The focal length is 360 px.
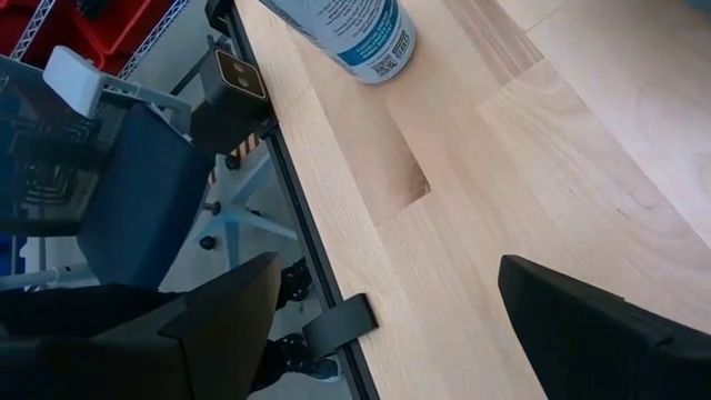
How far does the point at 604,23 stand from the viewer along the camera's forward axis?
19.0 cm

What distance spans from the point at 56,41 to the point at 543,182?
207.4cm

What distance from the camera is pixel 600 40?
190mm

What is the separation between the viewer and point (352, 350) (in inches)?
9.49

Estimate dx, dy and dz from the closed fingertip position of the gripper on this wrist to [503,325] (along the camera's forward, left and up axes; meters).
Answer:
(0.084, -0.069, -0.047)

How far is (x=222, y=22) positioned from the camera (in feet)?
1.319

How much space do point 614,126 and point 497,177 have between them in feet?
0.201

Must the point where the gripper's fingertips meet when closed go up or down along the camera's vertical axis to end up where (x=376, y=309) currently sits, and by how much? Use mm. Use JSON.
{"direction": "down", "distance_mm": 52}

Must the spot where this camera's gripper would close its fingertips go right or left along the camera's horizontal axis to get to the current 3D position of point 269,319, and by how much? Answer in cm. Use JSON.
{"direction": "left", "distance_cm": 3.4}

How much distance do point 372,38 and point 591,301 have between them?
0.629ft

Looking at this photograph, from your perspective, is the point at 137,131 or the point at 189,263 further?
the point at 189,263

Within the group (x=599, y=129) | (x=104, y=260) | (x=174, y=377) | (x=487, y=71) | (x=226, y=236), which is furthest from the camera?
(x=226, y=236)

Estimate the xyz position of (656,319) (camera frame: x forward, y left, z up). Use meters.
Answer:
(0.066, -0.056, -0.022)

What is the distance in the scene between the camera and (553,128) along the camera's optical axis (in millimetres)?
196

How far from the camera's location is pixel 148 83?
81.46 inches

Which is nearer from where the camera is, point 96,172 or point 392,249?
point 392,249

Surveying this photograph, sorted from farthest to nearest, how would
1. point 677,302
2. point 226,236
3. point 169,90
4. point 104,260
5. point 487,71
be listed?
point 169,90 > point 226,236 > point 104,260 > point 487,71 > point 677,302

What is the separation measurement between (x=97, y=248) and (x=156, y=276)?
10.80 inches

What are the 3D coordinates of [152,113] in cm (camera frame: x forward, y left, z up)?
(106.1, 60.4, 26.3)

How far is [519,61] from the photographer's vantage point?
0.212 meters

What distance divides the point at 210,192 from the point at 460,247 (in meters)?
1.563

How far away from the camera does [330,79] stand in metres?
0.292

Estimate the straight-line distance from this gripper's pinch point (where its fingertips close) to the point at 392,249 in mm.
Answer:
129

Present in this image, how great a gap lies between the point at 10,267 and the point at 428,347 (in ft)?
9.128

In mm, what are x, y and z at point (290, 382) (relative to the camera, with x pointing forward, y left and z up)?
(1246, 228, -627)

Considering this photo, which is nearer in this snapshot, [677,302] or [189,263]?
[677,302]

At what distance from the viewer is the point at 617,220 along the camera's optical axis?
0.173 meters
